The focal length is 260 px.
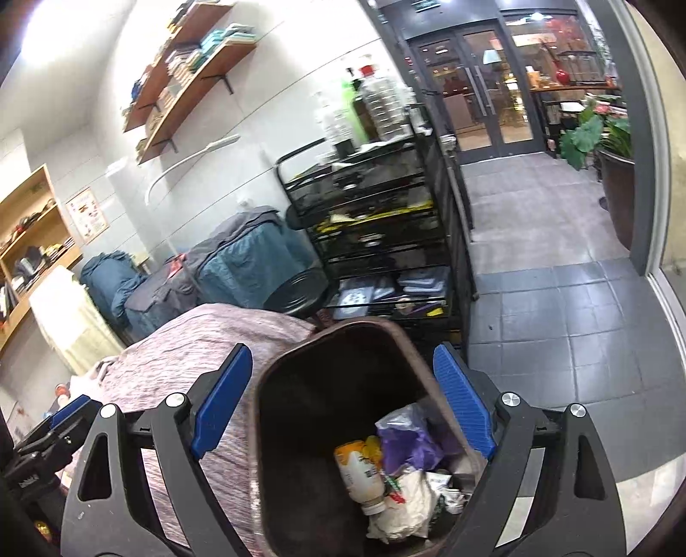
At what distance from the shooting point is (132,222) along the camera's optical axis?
2.293 m

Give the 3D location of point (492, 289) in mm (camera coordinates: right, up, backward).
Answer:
(738, -63, -1172)

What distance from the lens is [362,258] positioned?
26.85 inches

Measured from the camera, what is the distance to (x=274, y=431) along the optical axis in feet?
0.939

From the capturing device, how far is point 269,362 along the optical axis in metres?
0.340

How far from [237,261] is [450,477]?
0.959 m

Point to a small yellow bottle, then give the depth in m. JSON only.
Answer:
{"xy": [358, 469], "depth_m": 0.345}

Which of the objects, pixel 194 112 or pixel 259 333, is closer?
pixel 259 333

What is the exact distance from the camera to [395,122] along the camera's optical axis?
0.469 metres

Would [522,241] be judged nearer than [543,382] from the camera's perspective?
No

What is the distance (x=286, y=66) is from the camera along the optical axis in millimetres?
812

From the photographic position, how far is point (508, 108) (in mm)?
2638

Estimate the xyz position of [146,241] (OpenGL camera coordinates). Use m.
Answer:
(-2.239, 0.411, -2.364)

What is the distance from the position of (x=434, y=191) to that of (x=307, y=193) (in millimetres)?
293

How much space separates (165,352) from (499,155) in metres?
4.224

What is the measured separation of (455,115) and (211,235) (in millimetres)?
3709

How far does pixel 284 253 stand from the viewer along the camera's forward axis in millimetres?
1169

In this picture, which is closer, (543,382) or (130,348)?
(130,348)
